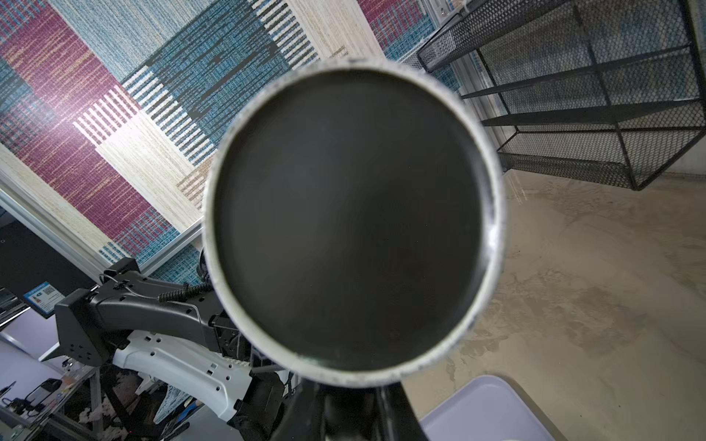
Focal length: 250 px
What is the distance between the camera and the spot at (60, 121)? Measure in cm. A rough figure will do.
=> It's about 54 centimetres away.
How far from the camera would you say the spot at (250, 58) is? Measure in cm. A rough figure will do.
=> About 57 centimetres from the camera.
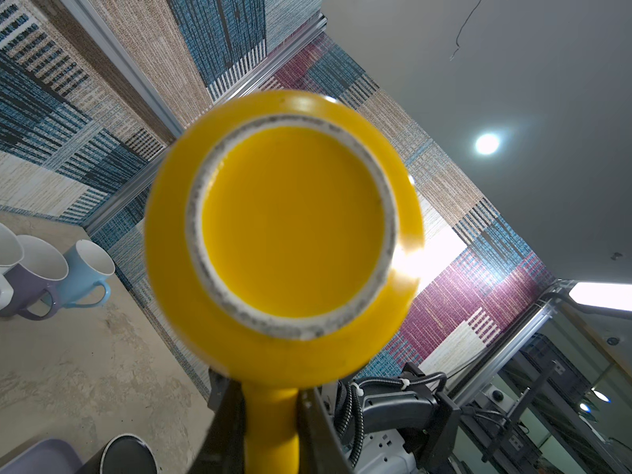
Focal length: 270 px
What is the distance between the camera and the spot at (275, 67)? Measure in cm. A rough figure will do.
=> It's about 81 centimetres away.
How far from the camera would you say the spot at (32, 188) is? Measure in cm. A rough figure will do.
=> About 49 centimetres from the camera.
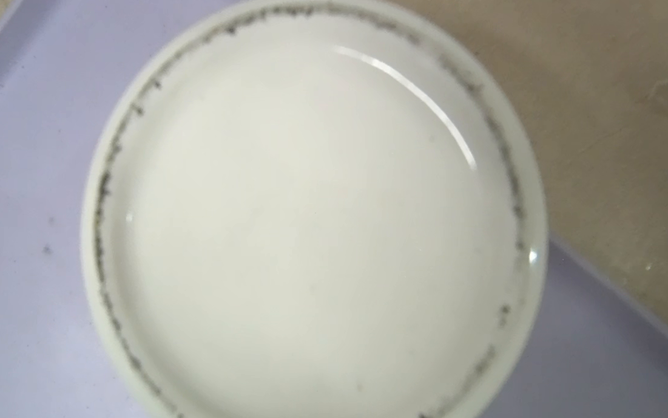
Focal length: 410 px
What is the distance between the camera and the spot at (53, 248)? Measure in cm. A rough figure will do.
=> It's about 15 centimetres away.
How far from the camera would you say the spot at (30, 132) is? Measure in cm. A rough figure will do.
=> About 15 centimetres from the camera.
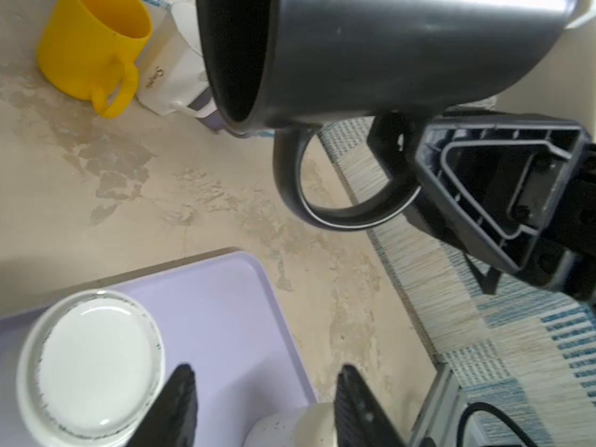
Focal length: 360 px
What is the distance between the camera and the spot at (63, 53)? Measure in cm. A rough figure will do.
=> It's about 30 centimetres away.
How far from the camera would you say the spot at (56, 327) is? Measure in cm. A rough figure will do.
=> About 19 centimetres from the camera.
